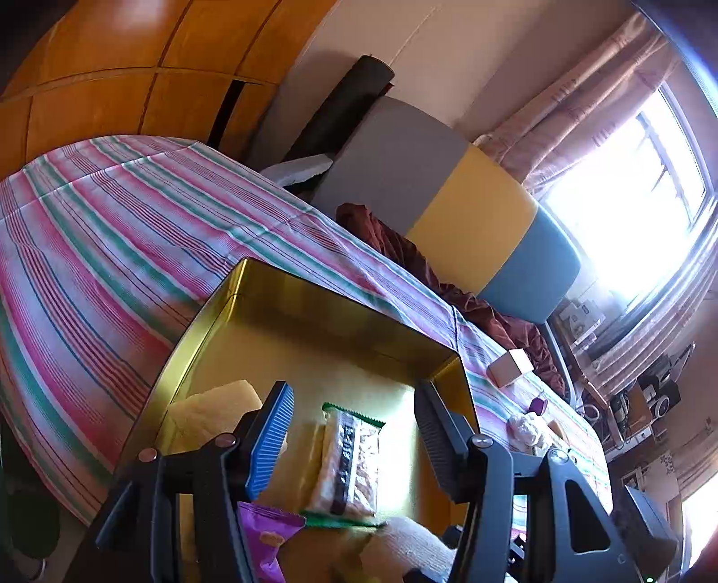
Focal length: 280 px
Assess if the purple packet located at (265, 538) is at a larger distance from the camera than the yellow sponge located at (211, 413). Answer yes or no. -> No
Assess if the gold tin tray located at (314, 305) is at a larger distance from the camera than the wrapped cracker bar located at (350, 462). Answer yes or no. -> Yes
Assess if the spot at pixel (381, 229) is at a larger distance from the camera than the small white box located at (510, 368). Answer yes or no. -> Yes
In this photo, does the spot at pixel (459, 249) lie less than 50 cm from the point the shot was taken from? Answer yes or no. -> No
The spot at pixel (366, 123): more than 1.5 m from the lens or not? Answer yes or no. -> No
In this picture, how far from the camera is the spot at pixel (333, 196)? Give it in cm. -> It's roughly 95.8 cm from the lens.
